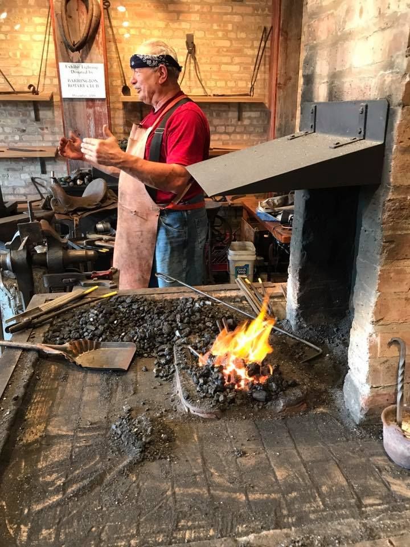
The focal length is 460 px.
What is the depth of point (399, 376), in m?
1.886
